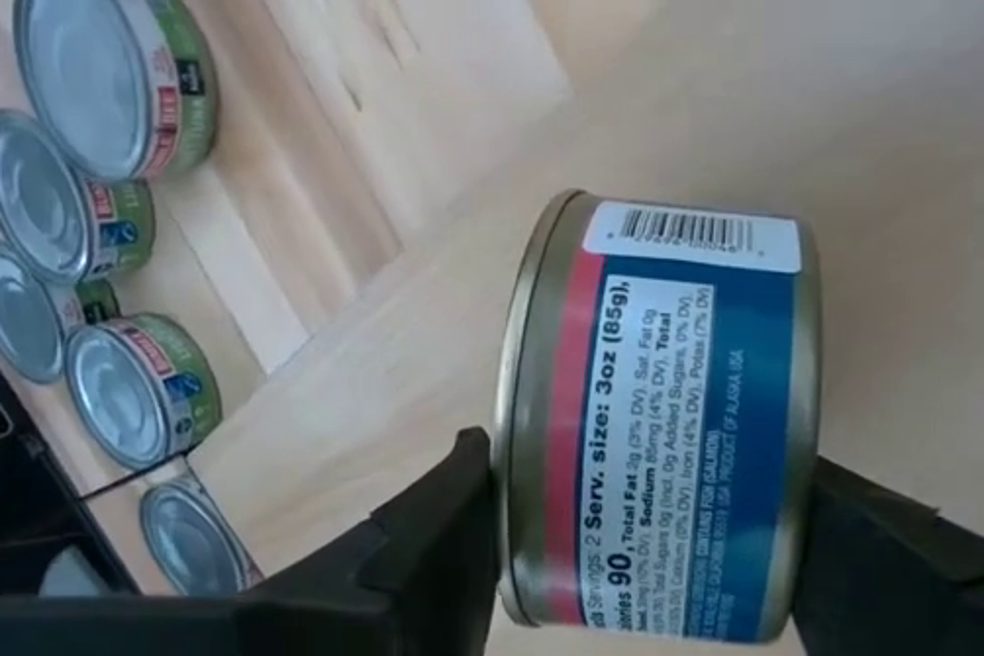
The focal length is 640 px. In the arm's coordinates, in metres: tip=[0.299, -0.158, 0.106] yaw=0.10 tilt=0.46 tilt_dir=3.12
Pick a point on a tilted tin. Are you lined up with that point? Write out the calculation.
Tilted tin: at (655, 423)
Spot straight below the gripper: (634, 463)
Offset right in the picture ≈ 0.011 m
Offset up in the picture ≈ 0.017 m
Picture right, in the arm's axes = (cos(yaw), sin(yaw)) = (cos(0.10), sin(0.10)) = (0.995, 0.100)
Picture up, in the arm's axes = (-sin(yaw), cos(yaw)) = (-0.100, 0.995)
Move = offset right × picture right + offset up × picture up = 0.011 × (0.995, 0.100) + 0.017 × (-0.100, 0.995) = (0.009, 0.018) m
Goal = tip + move = (0.299, -0.158) + (0.009, 0.018) = (0.308, -0.140) m
Length of the move = √(0.009² + 0.018²) = 0.02012 m
Lined up (within 0.02 m)? 0.02012 ≥ 0.02, so no
